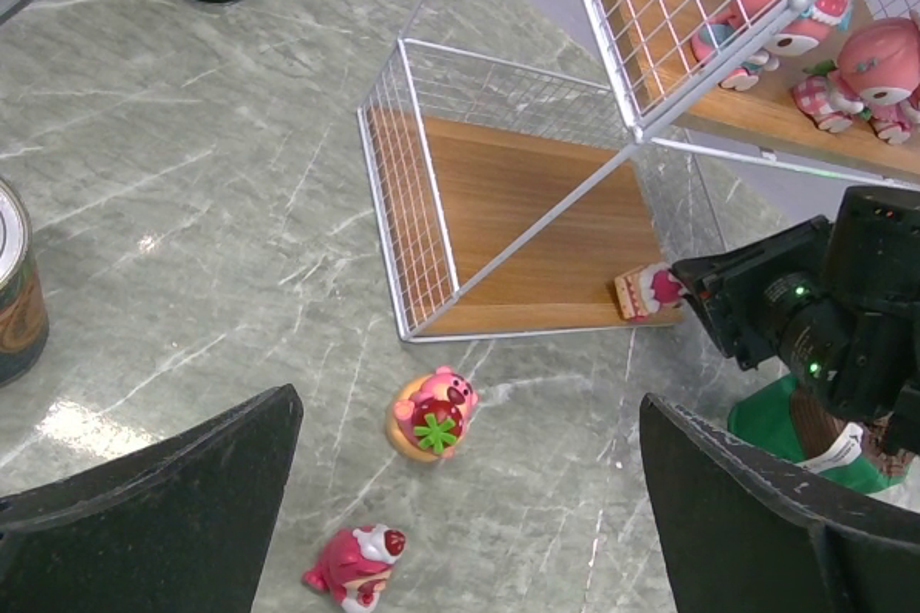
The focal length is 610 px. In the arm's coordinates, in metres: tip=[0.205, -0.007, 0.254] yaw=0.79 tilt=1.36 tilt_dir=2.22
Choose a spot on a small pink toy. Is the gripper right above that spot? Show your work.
Small pink toy: pixel (358, 559)
Spot straight below the gripper: (246, 517)
Offset right in the image ≈ 0.048 m
Offset up in the image ≈ -0.023 m
Image right, in the arm's axes = (cos(yaw), sin(yaw)) = (cos(0.79), sin(0.79)) = (0.704, 0.710)
Image up, in the arm's axes = (-sin(yaw), cos(yaw)) = (-0.710, 0.704)
Move = offset right * image right + offset up * image up = 0.048 * (0.704, 0.710) + (-0.023) * (-0.710, 0.704) = (0.050, 0.018) m
Goal = tip + move = (0.205, -0.007) + (0.050, 0.018) = (0.255, 0.011) m
Length of the move = sqrt(0.050^2 + 0.018^2) = 0.053 m
Lined up (within 0.02 m)? 0.053 >= 0.02, so no
